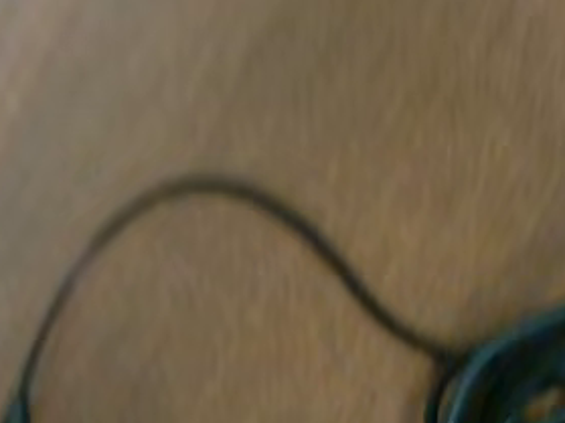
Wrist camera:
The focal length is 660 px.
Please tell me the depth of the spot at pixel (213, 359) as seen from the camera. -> 8.7 inches
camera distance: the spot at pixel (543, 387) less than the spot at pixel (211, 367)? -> Yes
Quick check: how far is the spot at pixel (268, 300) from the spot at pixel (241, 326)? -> 0.5 inches
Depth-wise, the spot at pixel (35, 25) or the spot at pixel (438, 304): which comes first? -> The spot at pixel (438, 304)
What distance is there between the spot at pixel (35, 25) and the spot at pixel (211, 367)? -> 7.4 inches
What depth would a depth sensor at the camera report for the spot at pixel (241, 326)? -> 8.6 inches
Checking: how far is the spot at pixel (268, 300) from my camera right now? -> 8.5 inches
